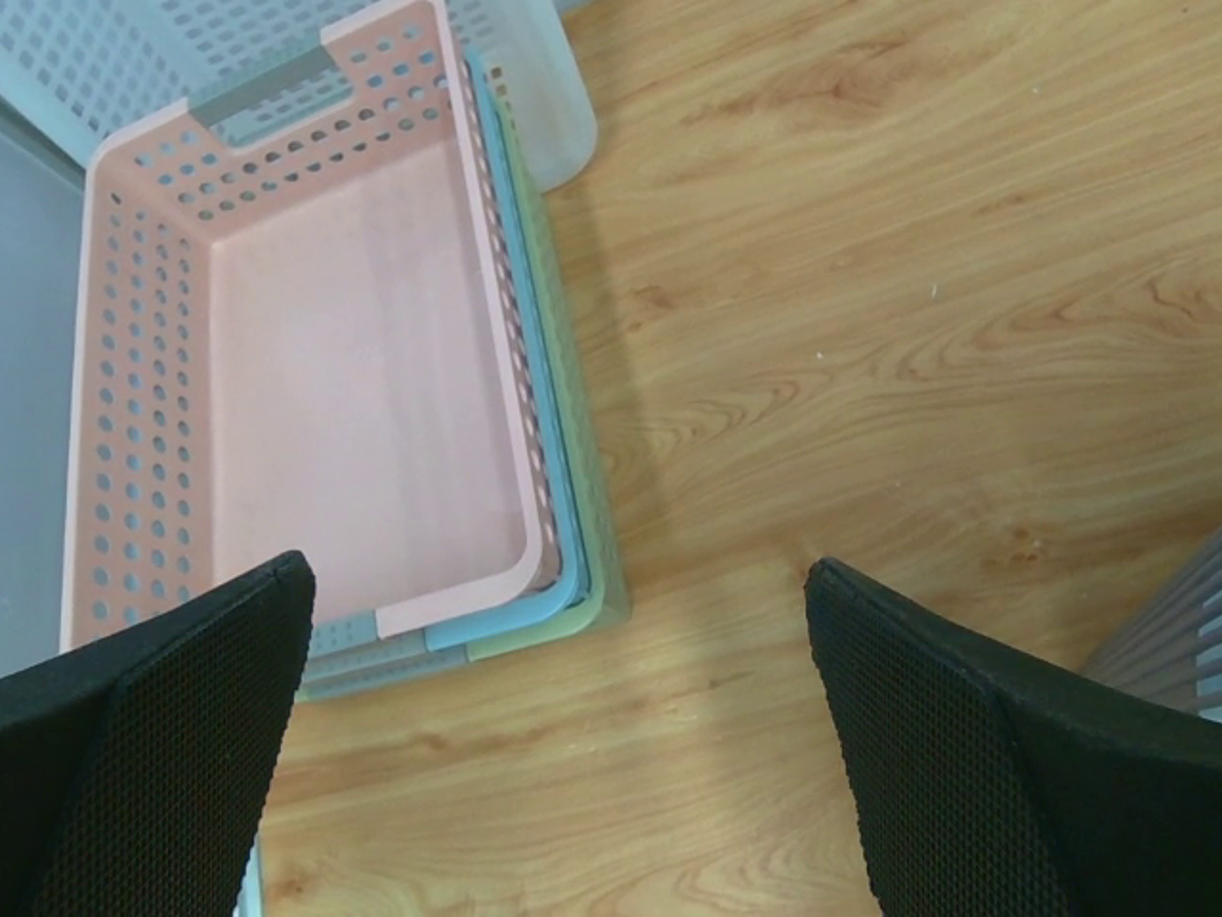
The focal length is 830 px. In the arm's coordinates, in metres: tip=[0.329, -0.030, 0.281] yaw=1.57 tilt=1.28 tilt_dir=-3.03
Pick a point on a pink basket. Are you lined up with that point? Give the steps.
Pink basket: pixel (306, 402)
Going straight down, the gripper lands at: (759, 713)
Error right in the picture ≈ -0.213 m
Error up in the picture ≈ 0.154 m
Picture right, in the arm's axes = (cos(yaw), sin(yaw)) = (cos(1.57), sin(1.57)) = (0.001, 1.000)
Picture up, in the arm's axes = (-sin(yaw), cos(yaw)) = (-1.000, 0.001)
Move = error right · picture right + error up · picture up = -0.213 · (0.001, 1.000) + 0.154 · (-1.000, 0.001) = (-0.154, -0.213) m
Goal = tip + move = (0.329, -0.030) + (-0.154, -0.213) = (0.175, -0.243) m
Distance to move = √((-0.154)² + (-0.213)²) = 0.263 m
Lined up (within 0.02 m)? 0.263 ≥ 0.02, so no
